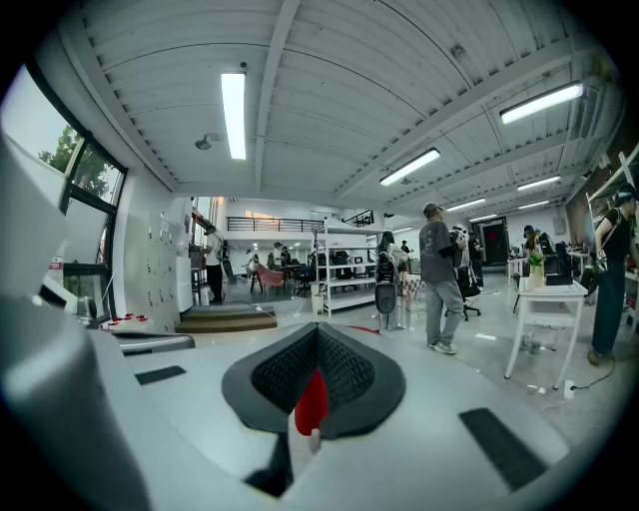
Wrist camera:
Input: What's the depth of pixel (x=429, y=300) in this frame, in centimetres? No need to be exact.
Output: Pixel (x=429, y=300) sits about 141 cm away.
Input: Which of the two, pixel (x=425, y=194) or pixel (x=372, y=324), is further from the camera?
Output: Probably pixel (x=425, y=194).
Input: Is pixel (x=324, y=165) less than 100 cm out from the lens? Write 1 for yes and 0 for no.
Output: 0
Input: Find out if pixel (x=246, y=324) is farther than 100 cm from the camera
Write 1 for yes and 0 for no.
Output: 1
